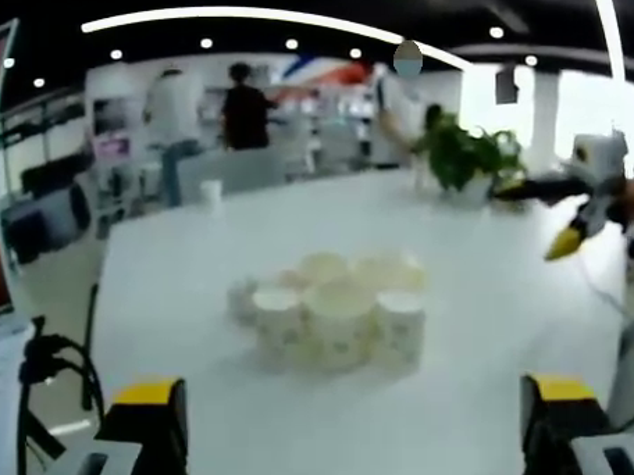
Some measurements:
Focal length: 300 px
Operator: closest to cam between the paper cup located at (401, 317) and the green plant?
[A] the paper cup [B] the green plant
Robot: A
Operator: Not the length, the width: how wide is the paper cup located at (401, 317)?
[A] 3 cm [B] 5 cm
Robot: B
